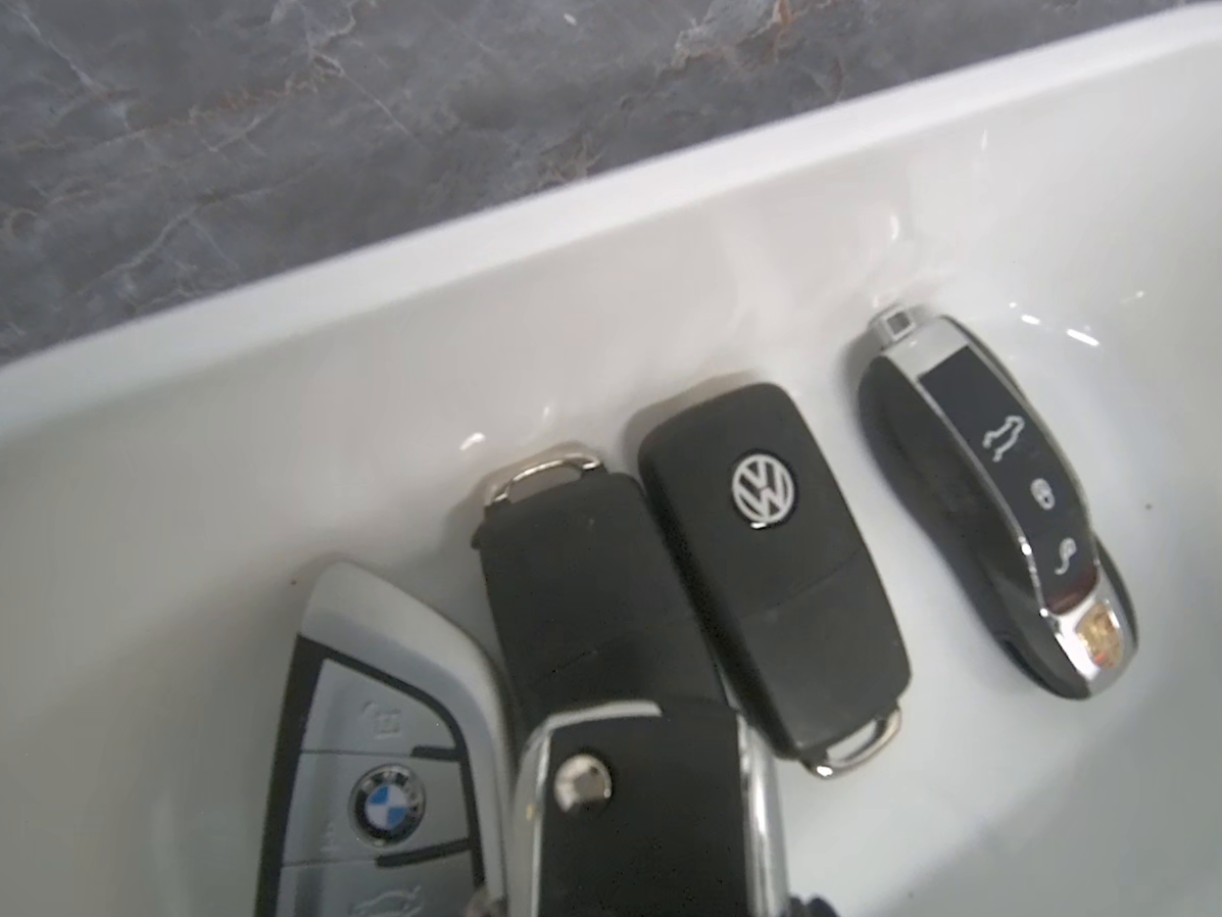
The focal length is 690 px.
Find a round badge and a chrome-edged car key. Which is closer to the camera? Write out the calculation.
Round badge: at (386, 804), depth ≈ 10.6 cm
Chrome-edged car key: at (971, 460), depth ≈ 13.3 cm
Compare the depths: 10.6 < 13.3
Answer: round badge
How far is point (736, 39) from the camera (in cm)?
16.2
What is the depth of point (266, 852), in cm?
10.2
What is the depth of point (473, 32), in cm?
14.6
